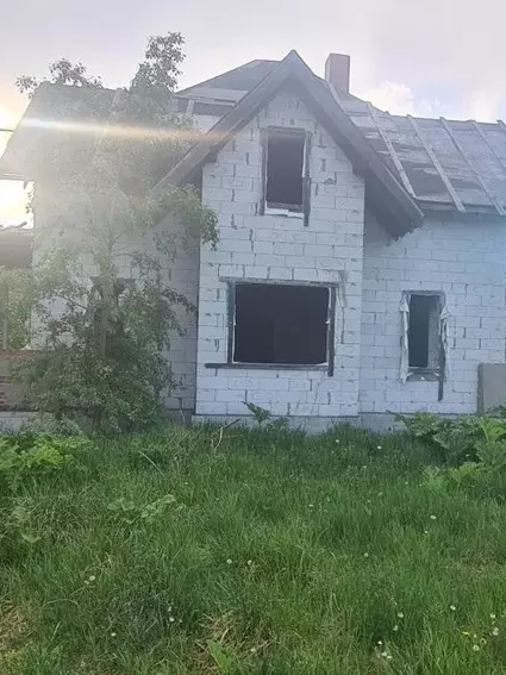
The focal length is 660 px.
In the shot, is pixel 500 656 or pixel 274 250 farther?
pixel 274 250

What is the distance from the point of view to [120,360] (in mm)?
9891

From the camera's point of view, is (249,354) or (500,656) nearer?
(500,656)

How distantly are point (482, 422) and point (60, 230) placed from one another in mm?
6422

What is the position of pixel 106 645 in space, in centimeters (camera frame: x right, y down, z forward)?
(-81, 171, 369)

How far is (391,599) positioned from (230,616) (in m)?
0.95

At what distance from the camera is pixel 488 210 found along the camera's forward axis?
12.5 m

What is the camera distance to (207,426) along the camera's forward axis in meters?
10.2

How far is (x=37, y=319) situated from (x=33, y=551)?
7596 mm

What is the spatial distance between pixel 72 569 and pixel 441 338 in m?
9.78

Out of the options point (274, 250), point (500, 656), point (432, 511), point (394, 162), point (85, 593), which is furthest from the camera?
point (394, 162)

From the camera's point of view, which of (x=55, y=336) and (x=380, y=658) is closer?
(x=380, y=658)

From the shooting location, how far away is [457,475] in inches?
261

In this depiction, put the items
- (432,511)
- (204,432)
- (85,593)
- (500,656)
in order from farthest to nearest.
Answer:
(204,432) > (432,511) > (85,593) > (500,656)

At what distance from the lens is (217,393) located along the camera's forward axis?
1101 centimetres

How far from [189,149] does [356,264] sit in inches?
132

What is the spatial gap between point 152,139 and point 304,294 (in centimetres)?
614

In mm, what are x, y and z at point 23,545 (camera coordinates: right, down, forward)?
(-1675, 1522, 4885)

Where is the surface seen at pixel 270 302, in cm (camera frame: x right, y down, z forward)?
(46, -87, 1679)

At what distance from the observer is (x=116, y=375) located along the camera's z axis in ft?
31.5

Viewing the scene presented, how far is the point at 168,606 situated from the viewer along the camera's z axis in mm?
3947

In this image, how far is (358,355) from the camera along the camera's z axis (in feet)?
37.7

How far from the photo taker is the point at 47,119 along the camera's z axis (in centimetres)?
1009
